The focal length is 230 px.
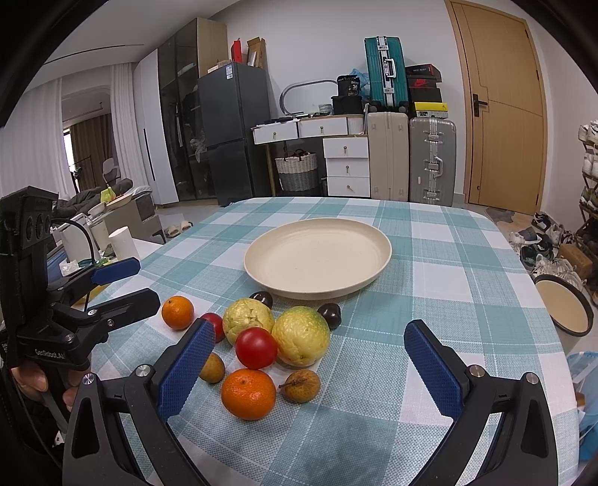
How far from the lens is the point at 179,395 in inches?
2.58

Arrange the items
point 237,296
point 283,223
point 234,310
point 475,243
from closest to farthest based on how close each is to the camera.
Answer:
point 234,310, point 237,296, point 475,243, point 283,223

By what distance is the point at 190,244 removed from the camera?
16.90 inches

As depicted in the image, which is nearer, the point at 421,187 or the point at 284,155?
the point at 421,187

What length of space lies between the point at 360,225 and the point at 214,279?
24.2 cm

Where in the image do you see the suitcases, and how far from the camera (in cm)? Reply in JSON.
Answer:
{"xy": [432, 161], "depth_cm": 139.3}

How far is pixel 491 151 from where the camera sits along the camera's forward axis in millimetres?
1516

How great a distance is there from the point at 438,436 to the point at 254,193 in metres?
2.17

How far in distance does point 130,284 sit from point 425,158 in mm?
1771

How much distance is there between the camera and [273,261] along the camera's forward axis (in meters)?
0.34

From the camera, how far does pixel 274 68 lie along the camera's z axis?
173.3 centimetres

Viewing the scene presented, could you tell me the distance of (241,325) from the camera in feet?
0.58

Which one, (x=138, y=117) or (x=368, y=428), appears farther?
(x=138, y=117)

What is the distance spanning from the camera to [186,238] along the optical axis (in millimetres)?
458

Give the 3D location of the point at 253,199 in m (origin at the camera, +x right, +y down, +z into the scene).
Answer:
(-0.167, -0.179, 0.649)

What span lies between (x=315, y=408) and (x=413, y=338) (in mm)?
104

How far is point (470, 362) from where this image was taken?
6.34 inches

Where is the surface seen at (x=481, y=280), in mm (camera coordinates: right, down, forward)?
(237, 29, 252)
